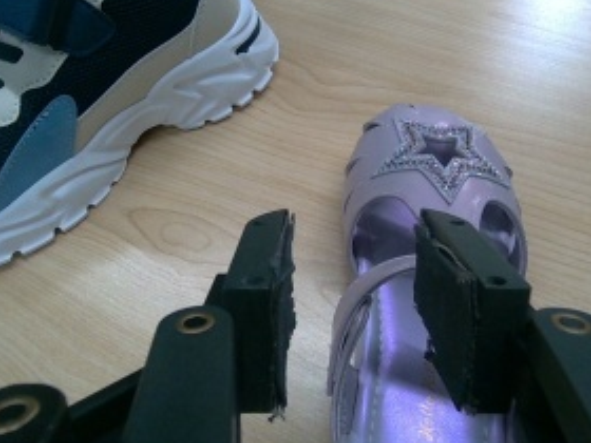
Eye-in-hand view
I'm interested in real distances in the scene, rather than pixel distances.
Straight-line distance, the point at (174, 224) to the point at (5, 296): 3.0 inches.
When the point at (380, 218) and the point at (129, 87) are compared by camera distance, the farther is the point at (129, 87).
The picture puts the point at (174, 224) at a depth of 8.4 inches.
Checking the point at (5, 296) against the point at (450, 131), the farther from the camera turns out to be the point at (5, 296).
